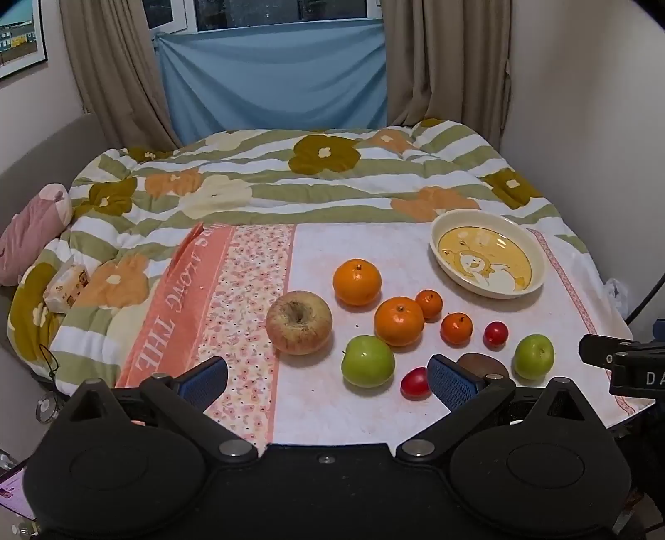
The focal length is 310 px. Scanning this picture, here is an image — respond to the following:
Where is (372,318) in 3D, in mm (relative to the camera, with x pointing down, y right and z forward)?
(38, 57, 384)

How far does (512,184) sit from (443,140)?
0.37 metres

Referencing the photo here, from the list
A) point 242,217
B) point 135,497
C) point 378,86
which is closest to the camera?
point 135,497

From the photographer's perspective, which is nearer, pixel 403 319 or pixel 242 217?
pixel 403 319

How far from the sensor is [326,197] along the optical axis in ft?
2.97

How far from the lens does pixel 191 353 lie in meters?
0.36

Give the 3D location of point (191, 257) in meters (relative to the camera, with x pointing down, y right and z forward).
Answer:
(-0.049, -0.213, 0.455)

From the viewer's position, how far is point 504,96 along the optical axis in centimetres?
113.4

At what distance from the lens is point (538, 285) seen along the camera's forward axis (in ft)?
1.19

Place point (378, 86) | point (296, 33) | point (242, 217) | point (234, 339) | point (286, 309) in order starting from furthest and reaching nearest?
point (378, 86)
point (296, 33)
point (242, 217)
point (234, 339)
point (286, 309)

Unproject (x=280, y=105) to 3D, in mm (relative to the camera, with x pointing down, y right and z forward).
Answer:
(-946, -240, 1388)

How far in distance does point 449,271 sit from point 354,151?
0.76 metres

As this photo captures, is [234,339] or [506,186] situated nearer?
[234,339]

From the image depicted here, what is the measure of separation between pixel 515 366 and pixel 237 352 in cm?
33.2

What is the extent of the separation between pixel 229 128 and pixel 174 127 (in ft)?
1.07

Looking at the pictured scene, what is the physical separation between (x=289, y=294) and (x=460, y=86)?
1.39m

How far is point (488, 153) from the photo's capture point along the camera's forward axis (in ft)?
3.38

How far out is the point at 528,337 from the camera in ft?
0.99

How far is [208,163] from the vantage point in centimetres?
110.1

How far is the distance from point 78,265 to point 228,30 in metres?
1.28

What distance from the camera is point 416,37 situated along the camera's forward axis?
93.5 cm

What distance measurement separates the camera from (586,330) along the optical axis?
1.120 feet
